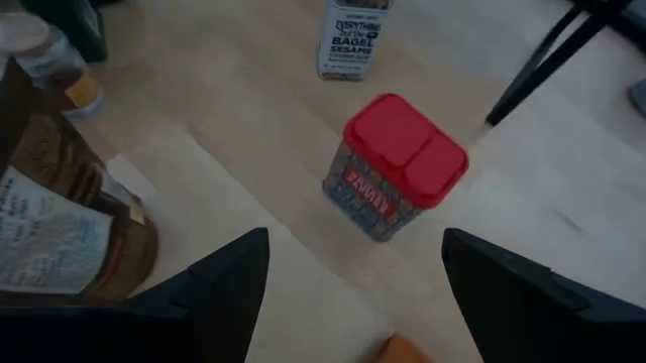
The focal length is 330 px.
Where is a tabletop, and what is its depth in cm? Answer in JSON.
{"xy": [565, 202], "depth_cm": 28.9}
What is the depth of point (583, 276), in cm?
26.1
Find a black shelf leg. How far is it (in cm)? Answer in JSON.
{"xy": [553, 58], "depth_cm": 23.1}
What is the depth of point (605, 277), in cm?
26.4
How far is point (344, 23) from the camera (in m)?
0.25
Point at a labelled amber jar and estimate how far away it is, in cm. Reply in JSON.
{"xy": [61, 222], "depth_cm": 13.5}
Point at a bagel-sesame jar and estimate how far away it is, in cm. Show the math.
Pixel: (347, 37)
Endpoints: (322, 33), (376, 43)
Size in pixels = sqrt((376 - 322)^2 + (43 - 33)^2) = 55 px
Actual size: about 4.5 cm
Depth = focal length * actual size / size in pixels = 330 * 4.5 / 55 = 27.0 cm
